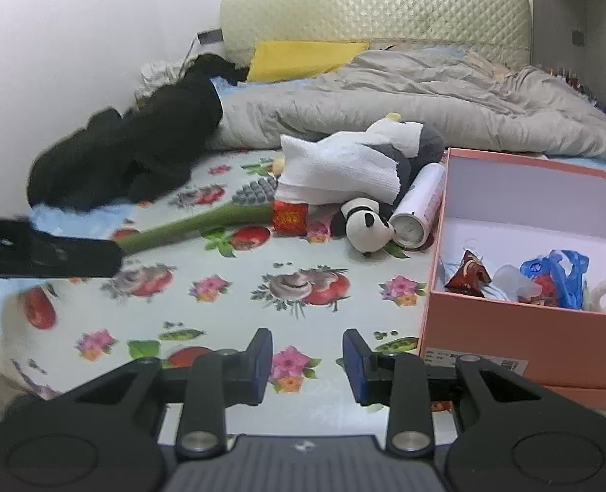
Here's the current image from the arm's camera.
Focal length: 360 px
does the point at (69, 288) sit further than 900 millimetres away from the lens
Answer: No.
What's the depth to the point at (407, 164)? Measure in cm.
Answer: About 59.9 centimetres.
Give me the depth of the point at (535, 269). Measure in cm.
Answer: About 38.8 centimetres.
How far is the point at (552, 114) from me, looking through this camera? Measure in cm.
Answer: About 76.0 centimetres.
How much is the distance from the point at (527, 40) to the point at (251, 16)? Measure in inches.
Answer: About 64.2 inches.
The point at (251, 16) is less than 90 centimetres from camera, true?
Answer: No.
